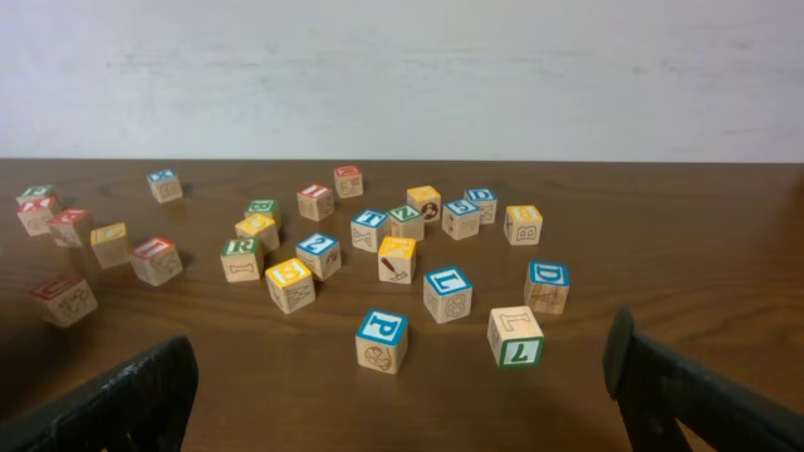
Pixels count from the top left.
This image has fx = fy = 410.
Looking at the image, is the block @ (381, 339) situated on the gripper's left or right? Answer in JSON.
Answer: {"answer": "left"}
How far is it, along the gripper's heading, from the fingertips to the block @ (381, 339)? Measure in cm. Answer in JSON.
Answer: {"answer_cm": 15.0}
